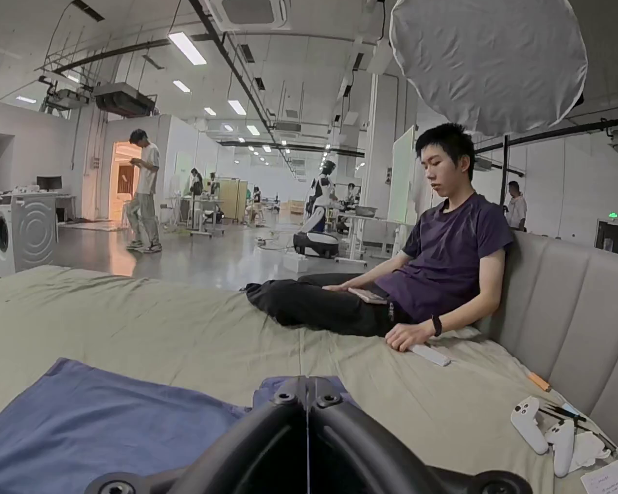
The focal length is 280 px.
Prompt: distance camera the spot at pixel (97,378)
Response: roughly 38.9 centimeters

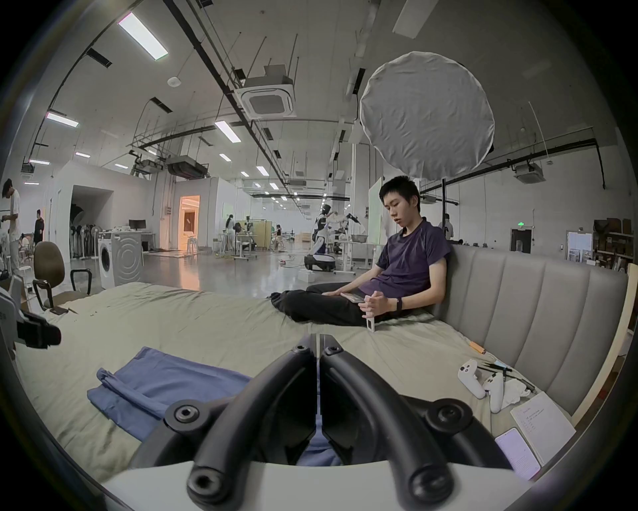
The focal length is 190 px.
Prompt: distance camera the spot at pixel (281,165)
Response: roughly 757.9 centimeters

